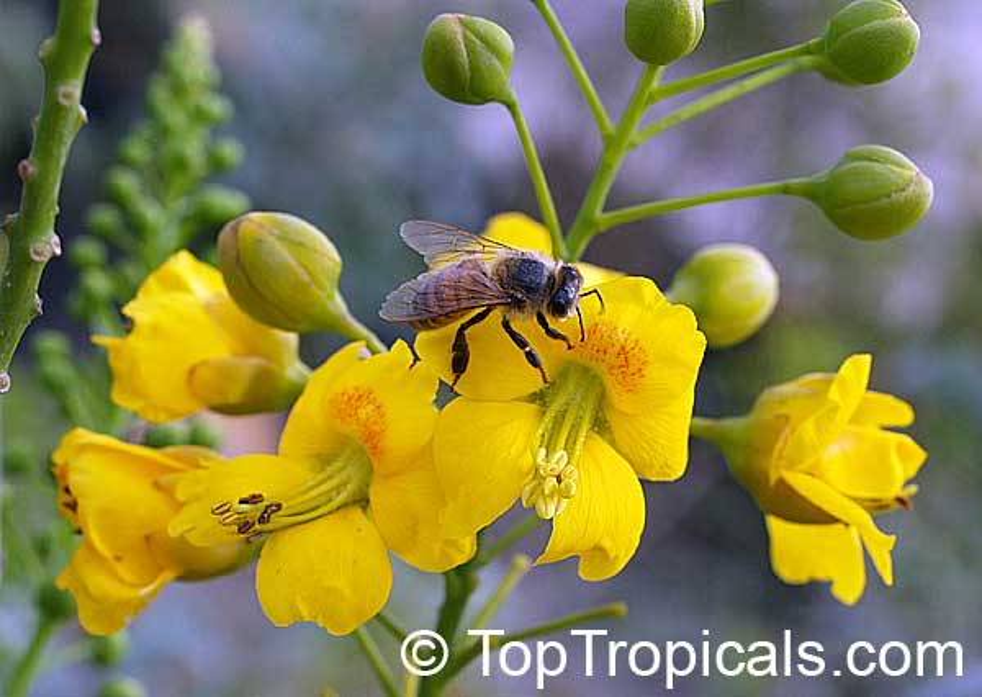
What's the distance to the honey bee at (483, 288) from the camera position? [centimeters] 12.2 centimeters
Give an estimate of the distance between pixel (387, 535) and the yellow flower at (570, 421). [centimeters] 1.4 centimeters
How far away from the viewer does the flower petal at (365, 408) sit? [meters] 0.121 meters
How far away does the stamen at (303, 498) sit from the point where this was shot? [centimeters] 12.1 centimeters
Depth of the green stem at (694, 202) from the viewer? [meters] 0.129 meters
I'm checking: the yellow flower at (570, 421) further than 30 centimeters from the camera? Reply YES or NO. NO
